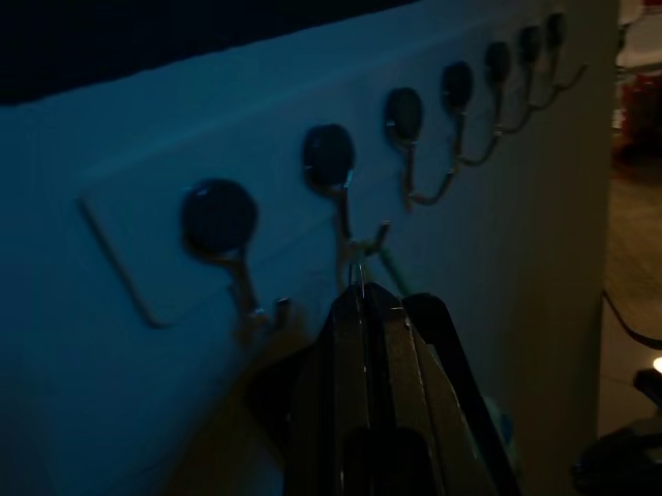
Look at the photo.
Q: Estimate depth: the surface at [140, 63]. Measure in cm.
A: 10.4 cm
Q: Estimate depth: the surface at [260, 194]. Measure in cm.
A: 13.1 cm
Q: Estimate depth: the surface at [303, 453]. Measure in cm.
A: 6.8 cm
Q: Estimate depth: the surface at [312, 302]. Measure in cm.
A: 15.6 cm
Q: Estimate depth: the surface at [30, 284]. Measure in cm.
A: 9.3 cm
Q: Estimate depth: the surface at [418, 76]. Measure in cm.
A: 18.4 cm
